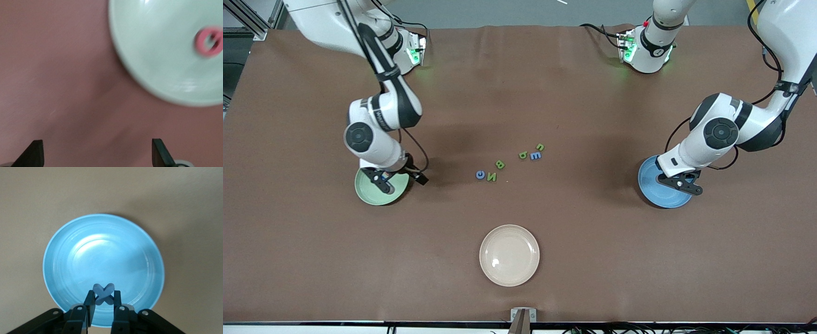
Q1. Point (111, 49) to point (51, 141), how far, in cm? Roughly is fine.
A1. Approx. 13 centimeters.

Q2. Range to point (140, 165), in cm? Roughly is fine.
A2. Approx. 24 centimeters.

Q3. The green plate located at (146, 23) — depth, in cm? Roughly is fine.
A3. Approx. 20 centimeters.

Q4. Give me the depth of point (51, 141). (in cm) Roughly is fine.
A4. Approx. 23 centimeters.

